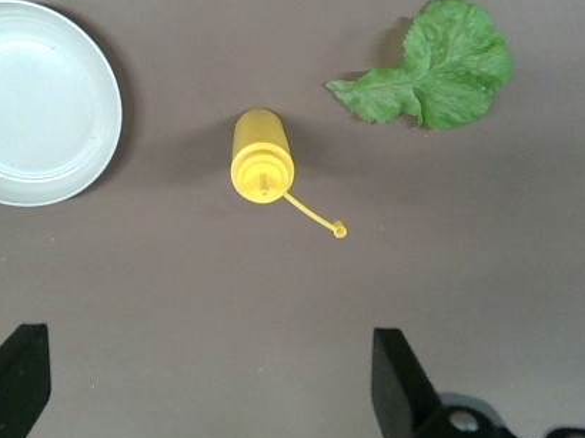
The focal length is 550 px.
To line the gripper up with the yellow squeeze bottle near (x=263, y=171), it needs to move 2.1 cm right.
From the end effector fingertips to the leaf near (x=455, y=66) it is 42.9 cm.
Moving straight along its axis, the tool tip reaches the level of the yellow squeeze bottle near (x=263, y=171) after 23.7 cm.
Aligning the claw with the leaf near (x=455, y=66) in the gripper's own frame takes 20.6 cm right and 8.7 cm up.
